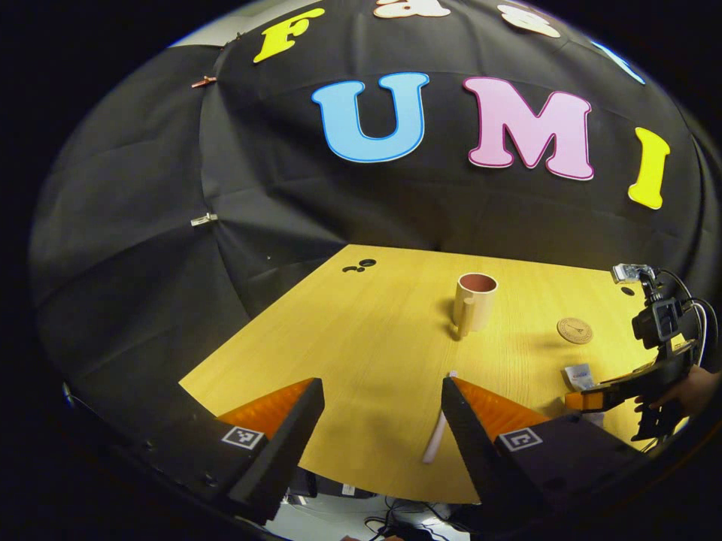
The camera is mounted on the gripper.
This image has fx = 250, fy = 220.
Prompt: What's the distance to the round cork coaster from the camera position? If it isn't there, say "missing".
Response: 336 mm.

Prompt: Which has the lower depth value, the point at <535, 404> or the point at <460, 199>?
Response: The point at <535, 404>.

Prompt: Locate the beige cup and estimate the distance from the camera (millimetres). If it isn't there, say "missing".
Response: <480, 298>, 377 mm

